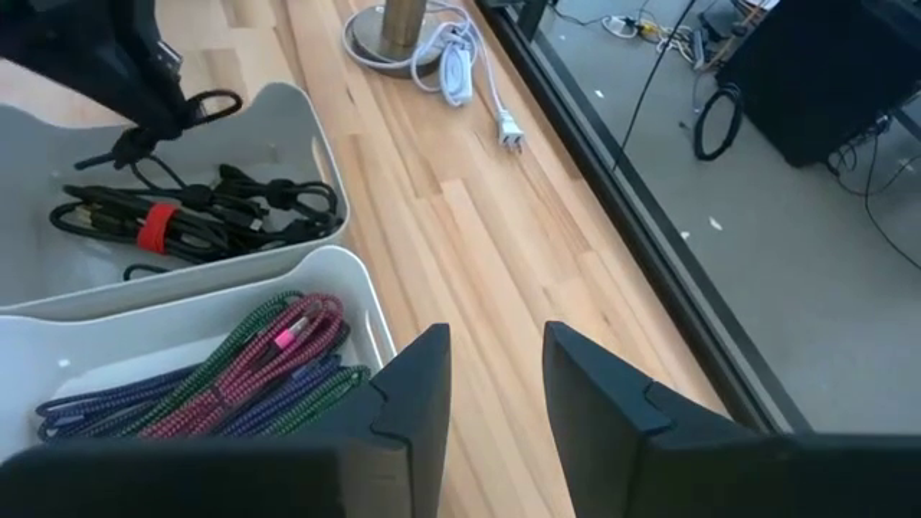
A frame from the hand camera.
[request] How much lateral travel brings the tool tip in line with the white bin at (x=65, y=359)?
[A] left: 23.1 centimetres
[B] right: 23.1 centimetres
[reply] A
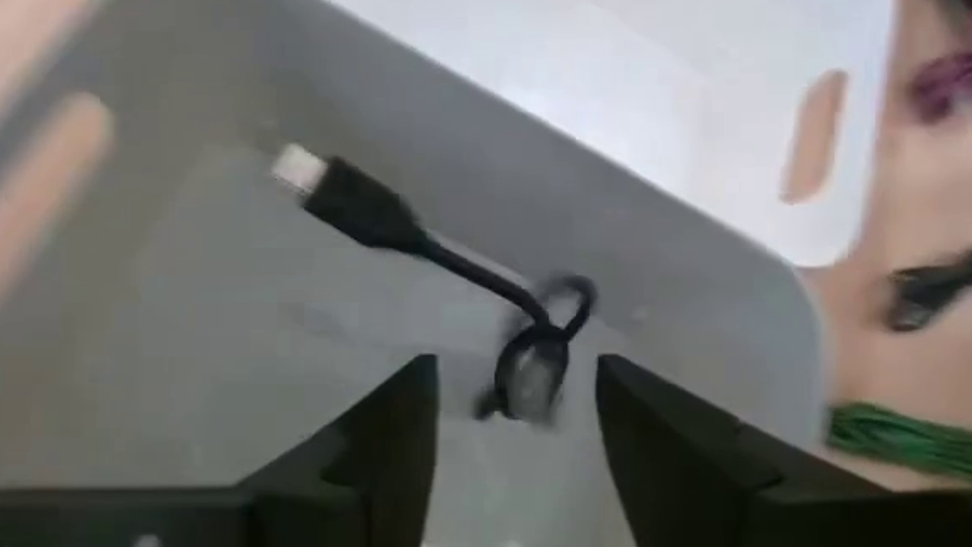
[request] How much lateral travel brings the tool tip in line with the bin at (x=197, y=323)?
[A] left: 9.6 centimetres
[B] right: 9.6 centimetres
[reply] A
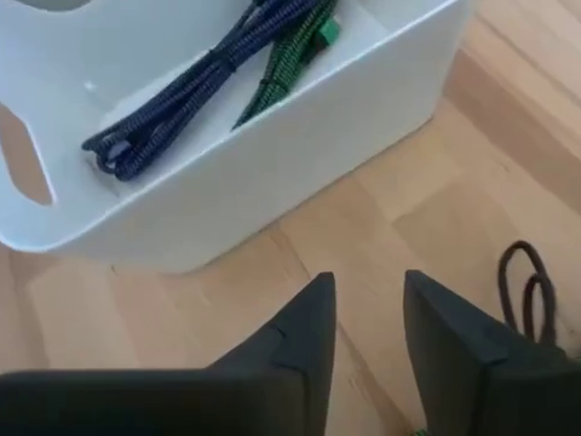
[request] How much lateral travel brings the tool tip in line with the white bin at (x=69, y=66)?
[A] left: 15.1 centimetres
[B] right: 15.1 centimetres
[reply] A
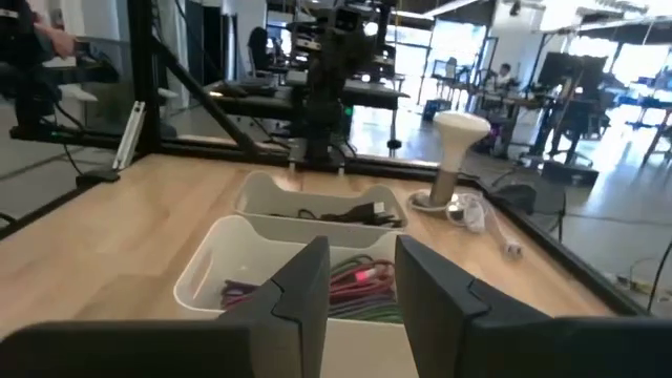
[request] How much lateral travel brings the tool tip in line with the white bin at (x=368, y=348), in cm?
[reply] Right: 1.3 centimetres
